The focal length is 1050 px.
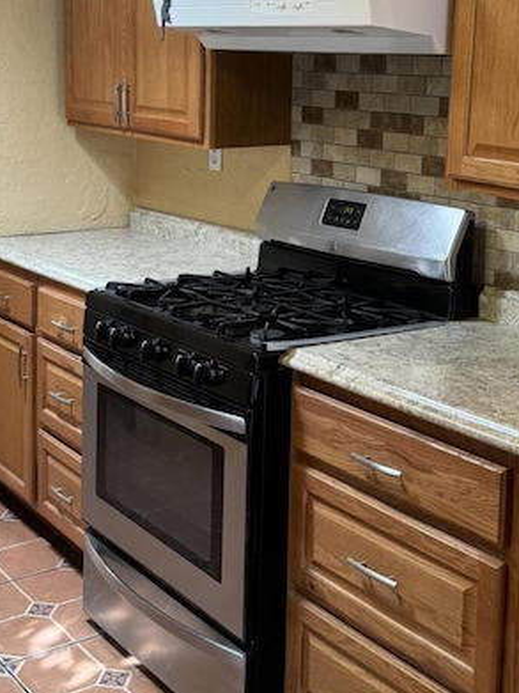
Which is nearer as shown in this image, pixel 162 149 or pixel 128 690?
pixel 128 690

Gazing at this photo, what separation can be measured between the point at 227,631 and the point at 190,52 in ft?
5.20

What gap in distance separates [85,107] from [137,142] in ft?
1.30

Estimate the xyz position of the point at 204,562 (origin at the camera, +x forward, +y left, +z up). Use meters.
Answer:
(2.50, 0.13, -0.49)

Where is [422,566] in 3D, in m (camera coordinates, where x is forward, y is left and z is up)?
(2.04, -0.30, -0.40)

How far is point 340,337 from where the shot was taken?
7.76 ft

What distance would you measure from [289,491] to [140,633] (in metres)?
0.68

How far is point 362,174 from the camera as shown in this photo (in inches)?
115

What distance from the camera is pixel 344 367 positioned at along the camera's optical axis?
215cm

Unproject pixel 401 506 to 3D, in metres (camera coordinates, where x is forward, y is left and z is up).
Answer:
(2.08, -0.27, -0.30)

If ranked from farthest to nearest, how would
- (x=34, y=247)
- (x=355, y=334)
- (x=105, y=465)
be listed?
1. (x=34, y=247)
2. (x=105, y=465)
3. (x=355, y=334)

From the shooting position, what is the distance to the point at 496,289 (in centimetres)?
259

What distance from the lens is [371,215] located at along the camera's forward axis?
9.20 ft

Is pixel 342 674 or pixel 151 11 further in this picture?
pixel 151 11

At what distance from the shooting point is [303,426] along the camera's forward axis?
2266 mm

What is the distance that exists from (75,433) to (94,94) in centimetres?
116

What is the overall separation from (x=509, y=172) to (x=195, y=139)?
116 cm

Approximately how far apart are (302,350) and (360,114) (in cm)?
93

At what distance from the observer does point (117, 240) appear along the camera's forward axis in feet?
12.2

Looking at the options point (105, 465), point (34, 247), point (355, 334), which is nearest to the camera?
point (355, 334)

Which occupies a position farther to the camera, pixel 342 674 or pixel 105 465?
pixel 105 465

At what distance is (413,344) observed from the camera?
92.7 inches

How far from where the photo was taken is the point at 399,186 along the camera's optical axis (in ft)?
9.22
